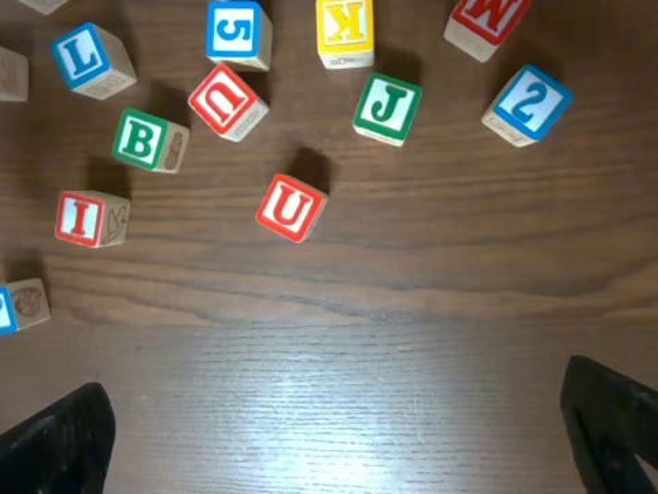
Operator: How far does the camera sit from the surface at (281, 85), in centimetres? Roughly is fine.
Robot: 27
Operator: What depth would a depth sensor at the camera report for the surface at (98, 340), in centimetres? Roughly is fine.
Robot: 31
Operator: Range to the surface at (84, 30), in centimetres? Roughly is fine.
Robot: 25
Operator: Please compute the straight-line distance between the surface at (98, 340) and the surface at (183, 195). Measure in centimetres. Roughly is fine.
Robot: 12
